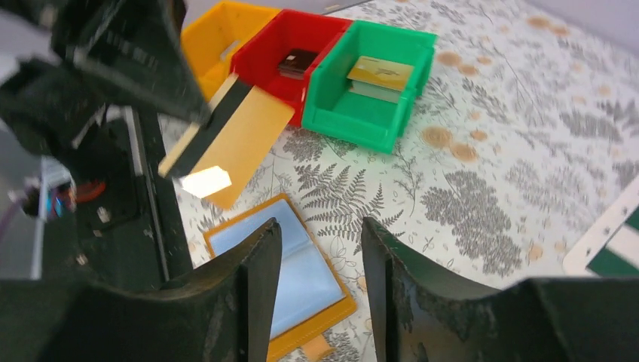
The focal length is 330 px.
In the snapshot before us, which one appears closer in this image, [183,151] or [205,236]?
[183,151]

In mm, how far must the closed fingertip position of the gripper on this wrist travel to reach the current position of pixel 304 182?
251

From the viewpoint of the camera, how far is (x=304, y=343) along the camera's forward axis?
0.286m

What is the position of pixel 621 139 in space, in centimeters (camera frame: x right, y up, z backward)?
(37.3, 5.6, -40.3)

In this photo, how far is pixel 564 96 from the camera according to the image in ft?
1.500

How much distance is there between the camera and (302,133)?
44.9 cm

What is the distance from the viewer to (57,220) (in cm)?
38.8

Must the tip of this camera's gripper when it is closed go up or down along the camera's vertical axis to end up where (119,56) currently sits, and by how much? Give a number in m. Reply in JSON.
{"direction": "up", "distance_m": 0.100}

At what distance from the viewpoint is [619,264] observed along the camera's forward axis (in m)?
0.311

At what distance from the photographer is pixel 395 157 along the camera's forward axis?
412 mm

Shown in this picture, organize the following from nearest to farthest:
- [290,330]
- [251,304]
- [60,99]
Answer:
[251,304]
[290,330]
[60,99]

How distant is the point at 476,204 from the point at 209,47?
465 millimetres

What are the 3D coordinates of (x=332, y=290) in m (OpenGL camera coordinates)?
(0.009, -0.098, -0.302)

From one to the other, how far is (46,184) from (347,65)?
1.440 ft

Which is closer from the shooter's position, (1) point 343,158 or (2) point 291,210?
(2) point 291,210

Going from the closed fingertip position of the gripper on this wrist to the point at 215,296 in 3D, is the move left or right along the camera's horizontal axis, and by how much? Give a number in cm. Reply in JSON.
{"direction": "left", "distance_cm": 2.0}

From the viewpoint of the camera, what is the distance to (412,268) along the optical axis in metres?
0.087

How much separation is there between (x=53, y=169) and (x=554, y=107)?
0.695 meters

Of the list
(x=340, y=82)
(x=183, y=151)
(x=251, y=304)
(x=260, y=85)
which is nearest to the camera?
(x=251, y=304)

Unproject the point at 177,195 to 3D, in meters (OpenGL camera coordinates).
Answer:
(-0.180, -0.013, -0.402)

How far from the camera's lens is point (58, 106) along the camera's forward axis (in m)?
0.322

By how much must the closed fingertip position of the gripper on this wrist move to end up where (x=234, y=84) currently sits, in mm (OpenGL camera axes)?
(-60, 88, -77)

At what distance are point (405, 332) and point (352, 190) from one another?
0.317 meters

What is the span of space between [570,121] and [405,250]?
45.6 centimetres

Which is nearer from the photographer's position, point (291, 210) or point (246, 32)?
point (291, 210)

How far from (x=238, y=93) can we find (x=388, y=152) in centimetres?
20.9

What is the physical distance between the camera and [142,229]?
374mm
